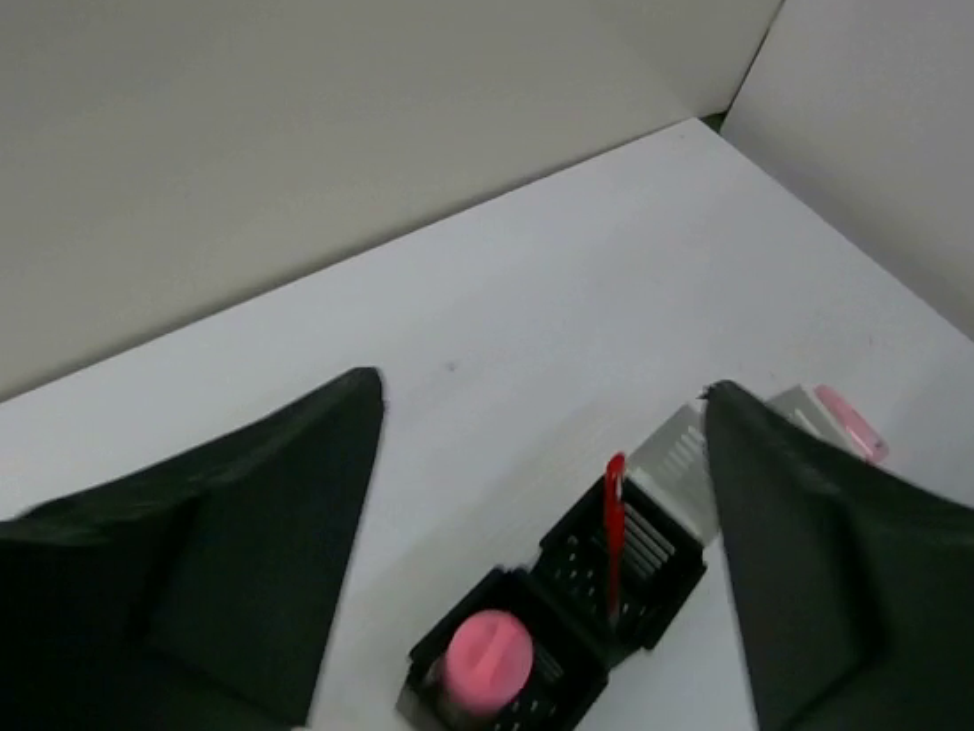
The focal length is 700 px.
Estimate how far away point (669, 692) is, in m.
0.470
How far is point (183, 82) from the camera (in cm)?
40.0
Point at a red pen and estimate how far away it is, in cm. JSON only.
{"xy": [612, 483], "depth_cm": 43.1}
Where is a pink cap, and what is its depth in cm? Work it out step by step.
Location: (487, 669)
Edges: (452, 644), (526, 681)
Span in pixels = √((526 − 452)² + (681 − 644)²) = 83 px
Actual span ≈ 4.1 cm
Depth = focal length × actual span / span in pixels = 700 × 4.1 / 83 = 34.6 cm
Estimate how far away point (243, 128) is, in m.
0.453
